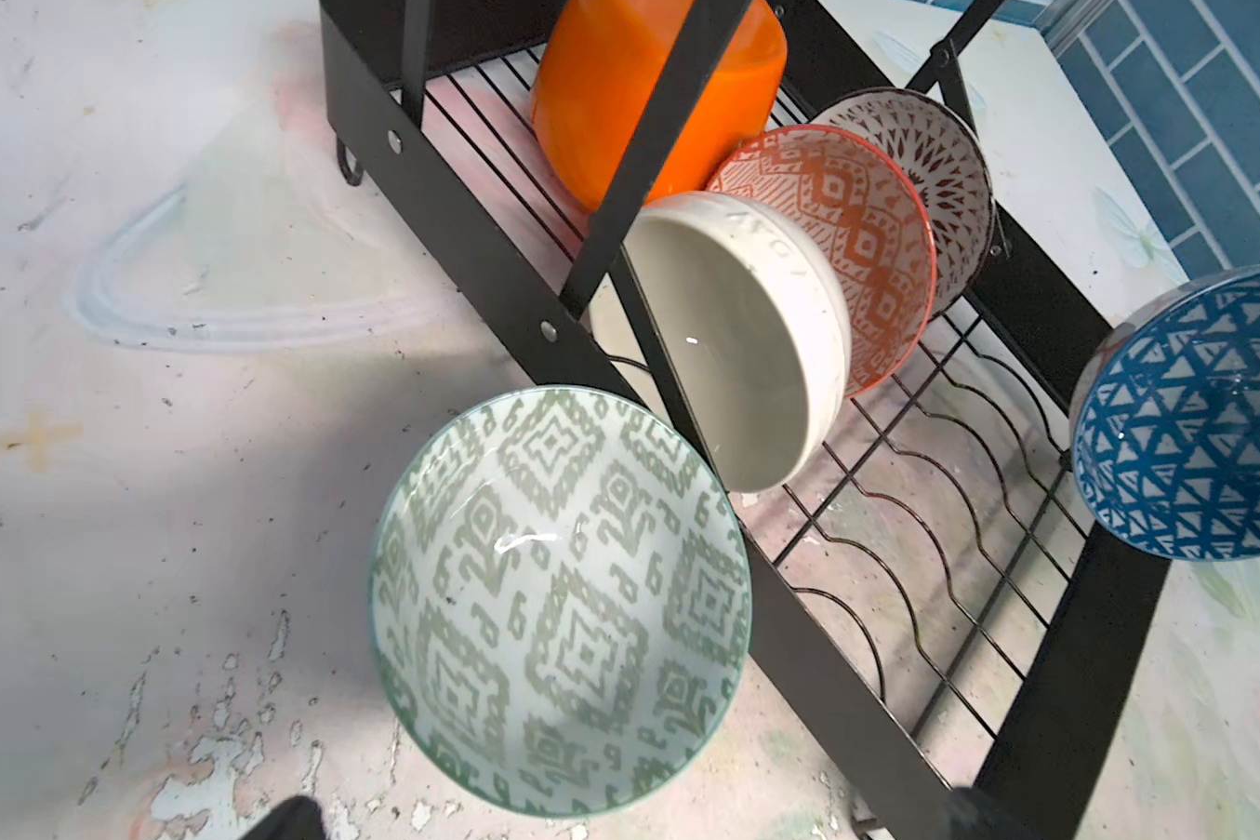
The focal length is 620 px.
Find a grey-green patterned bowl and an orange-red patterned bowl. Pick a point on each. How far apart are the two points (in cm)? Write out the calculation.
Grey-green patterned bowl: pixel (559, 562), depth ≈ 22.2 cm
Orange-red patterned bowl: pixel (813, 170), depth ≈ 25.6 cm
Offset across the image ≈ 17.6 cm
Depth offset = 25.6 − 22.2 = 3.4 cm
Distance = √(offset across the image² + depth offset²) = √(17.6² + 3.4²) = 17.9 cm
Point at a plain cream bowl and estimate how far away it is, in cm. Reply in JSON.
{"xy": [738, 283], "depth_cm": 20.7}
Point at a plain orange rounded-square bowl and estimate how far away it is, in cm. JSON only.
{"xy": [627, 7], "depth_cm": 23.7}
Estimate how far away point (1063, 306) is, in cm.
34.5
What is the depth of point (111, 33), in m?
0.287
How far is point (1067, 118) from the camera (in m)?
0.593
